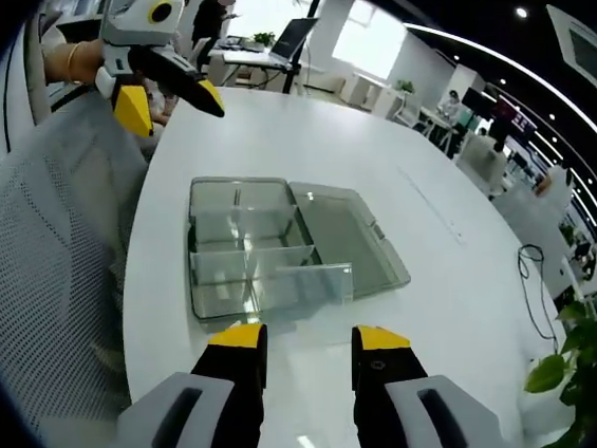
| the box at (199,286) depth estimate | 19.5 cm |
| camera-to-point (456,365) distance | 19.2 cm |
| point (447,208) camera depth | 47.8 cm |
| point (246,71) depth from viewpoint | 312.3 cm |
